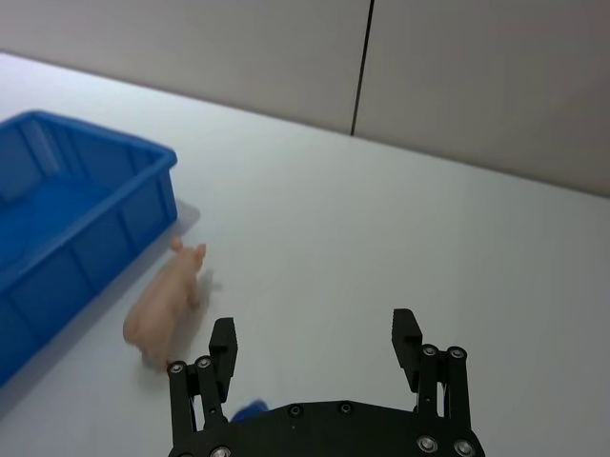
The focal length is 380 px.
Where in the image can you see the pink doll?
(167, 305)

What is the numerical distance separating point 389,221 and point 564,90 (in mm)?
232

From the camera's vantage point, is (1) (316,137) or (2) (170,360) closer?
(2) (170,360)

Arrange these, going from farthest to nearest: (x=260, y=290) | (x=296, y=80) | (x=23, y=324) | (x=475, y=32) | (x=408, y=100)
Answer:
(x=296, y=80), (x=408, y=100), (x=475, y=32), (x=260, y=290), (x=23, y=324)

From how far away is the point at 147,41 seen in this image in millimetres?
540

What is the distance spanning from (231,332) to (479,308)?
22.7 centimetres

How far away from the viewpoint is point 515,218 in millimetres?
389

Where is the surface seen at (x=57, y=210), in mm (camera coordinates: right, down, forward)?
(-240, -18, 364)

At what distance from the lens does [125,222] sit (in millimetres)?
300

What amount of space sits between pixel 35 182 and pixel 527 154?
550mm

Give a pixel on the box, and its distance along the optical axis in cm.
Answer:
[87, 258], 27.4 cm

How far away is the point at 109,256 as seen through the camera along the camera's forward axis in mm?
296

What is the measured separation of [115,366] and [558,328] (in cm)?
33.3

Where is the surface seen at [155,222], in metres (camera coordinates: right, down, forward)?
(-0.134, -0.006, 0.340)

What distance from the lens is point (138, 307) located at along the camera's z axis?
9.35 inches

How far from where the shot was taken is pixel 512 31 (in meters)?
0.38

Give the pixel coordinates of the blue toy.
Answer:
(250, 410)

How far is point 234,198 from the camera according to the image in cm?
40.0

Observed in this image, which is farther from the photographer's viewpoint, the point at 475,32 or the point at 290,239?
the point at 475,32

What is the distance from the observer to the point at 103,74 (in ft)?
1.99
